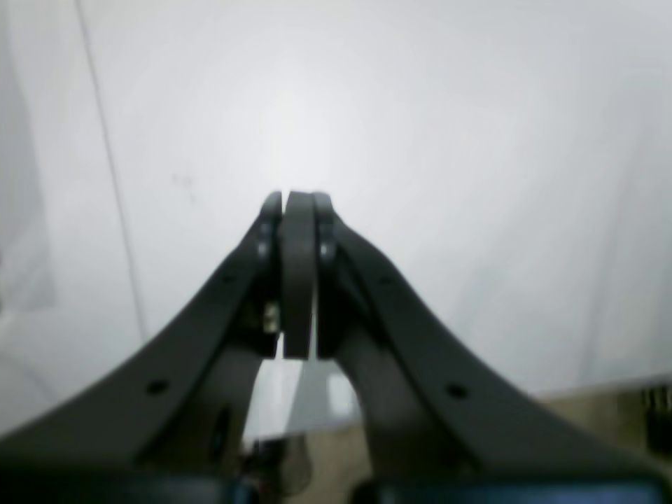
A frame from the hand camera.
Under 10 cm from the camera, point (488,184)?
No.

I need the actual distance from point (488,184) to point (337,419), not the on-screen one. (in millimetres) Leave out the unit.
126

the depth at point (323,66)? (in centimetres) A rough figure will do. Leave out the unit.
18

